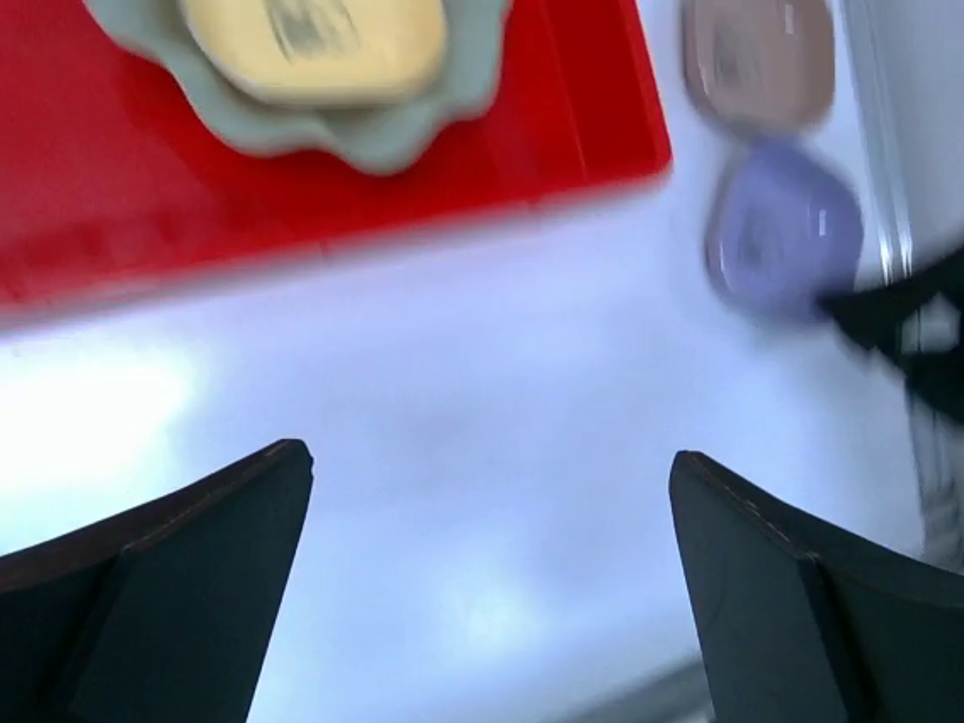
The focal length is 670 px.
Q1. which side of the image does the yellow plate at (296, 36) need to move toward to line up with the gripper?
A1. Right.

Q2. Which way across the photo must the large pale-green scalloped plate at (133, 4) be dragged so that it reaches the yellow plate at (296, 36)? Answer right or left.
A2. Right.

